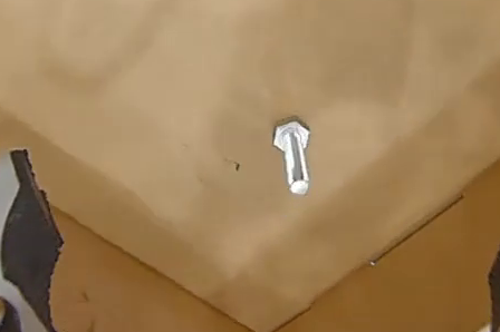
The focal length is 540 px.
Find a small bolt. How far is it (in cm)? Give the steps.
Pixel: (290, 154)
Edges: (291, 117), (291, 194)
Size in the image = 194 - 117 = 77 px
Physical size ≈ 3.1 cm
Distance from the camera = focal length · physical size / size in the image = 540 · 3.1 / 77 = 21.7 cm
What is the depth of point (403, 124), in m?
0.23
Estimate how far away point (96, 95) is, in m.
0.21
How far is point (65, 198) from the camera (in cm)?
22.7
